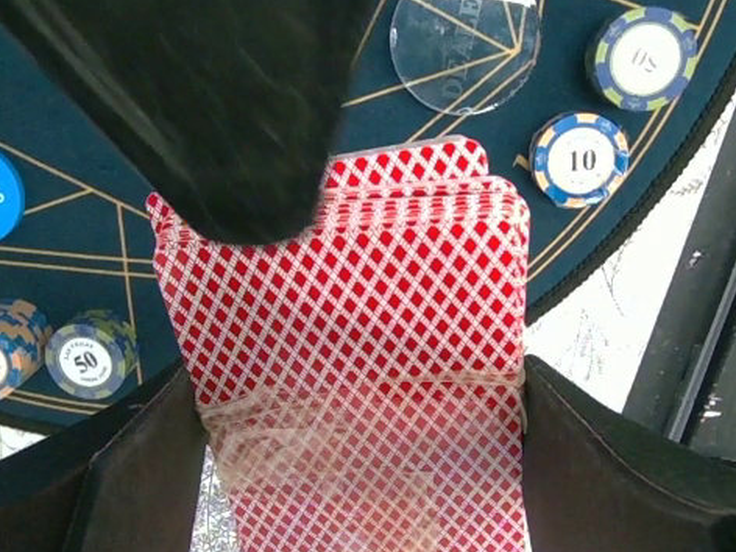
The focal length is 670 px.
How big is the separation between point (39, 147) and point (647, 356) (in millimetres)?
312

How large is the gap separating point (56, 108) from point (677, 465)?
0.305 meters

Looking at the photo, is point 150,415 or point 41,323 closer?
point 150,415

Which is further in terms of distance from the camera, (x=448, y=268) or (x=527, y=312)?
(x=527, y=312)

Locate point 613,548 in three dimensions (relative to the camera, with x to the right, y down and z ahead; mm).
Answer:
(31, 34, 83)

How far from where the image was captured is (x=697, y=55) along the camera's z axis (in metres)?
0.284

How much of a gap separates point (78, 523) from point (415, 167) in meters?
0.077

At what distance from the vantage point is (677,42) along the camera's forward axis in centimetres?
26.2

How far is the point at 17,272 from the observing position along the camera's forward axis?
333mm

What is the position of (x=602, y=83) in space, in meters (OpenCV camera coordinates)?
(0.095, -0.078, 0.269)

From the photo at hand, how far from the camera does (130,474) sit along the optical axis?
0.292 ft

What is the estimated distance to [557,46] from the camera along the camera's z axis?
0.939 feet

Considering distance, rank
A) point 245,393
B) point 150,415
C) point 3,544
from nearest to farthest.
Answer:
1. point 3,544
2. point 150,415
3. point 245,393

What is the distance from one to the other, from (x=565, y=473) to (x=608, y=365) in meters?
0.251

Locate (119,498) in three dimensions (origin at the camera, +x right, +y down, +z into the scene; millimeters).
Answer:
(-31, 28, 85)

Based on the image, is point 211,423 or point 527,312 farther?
point 527,312

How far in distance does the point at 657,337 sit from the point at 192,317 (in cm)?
27.4

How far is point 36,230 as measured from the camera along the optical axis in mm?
326

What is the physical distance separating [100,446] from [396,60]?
9.32 inches

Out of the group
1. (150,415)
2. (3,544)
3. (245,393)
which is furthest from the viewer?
(245,393)

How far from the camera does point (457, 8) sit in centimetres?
28.1

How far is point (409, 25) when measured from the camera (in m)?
0.284

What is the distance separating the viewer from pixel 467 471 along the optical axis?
0.135 m
